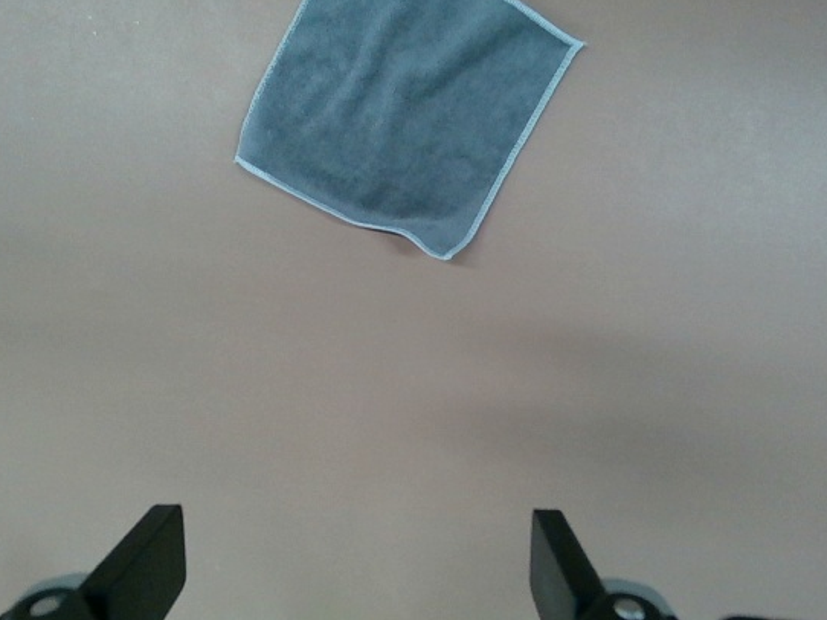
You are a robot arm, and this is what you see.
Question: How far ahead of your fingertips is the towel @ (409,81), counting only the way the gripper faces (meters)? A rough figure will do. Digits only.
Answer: 0.38

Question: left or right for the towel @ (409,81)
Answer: right

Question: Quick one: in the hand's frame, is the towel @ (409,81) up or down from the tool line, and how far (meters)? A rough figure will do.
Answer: 0.21 up

